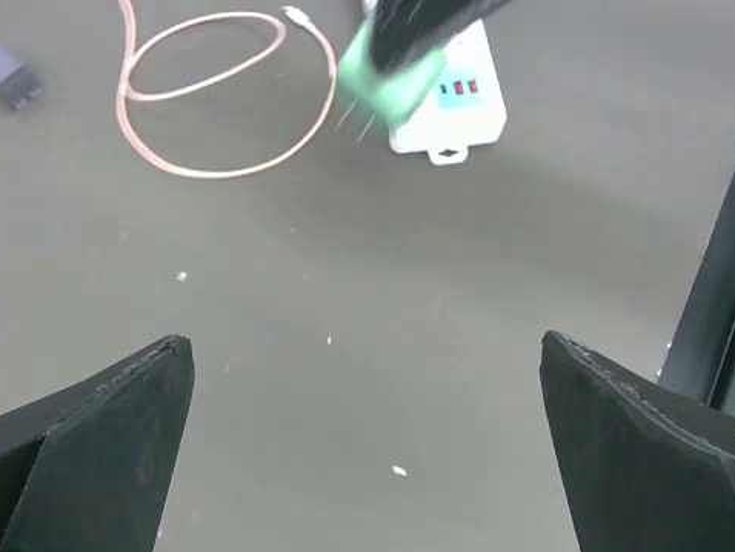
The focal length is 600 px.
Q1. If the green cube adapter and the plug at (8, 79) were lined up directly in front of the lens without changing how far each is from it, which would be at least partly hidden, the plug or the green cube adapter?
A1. the plug

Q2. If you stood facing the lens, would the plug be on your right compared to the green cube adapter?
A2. yes

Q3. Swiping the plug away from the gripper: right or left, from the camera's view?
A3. left

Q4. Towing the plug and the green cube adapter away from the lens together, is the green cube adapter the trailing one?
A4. yes

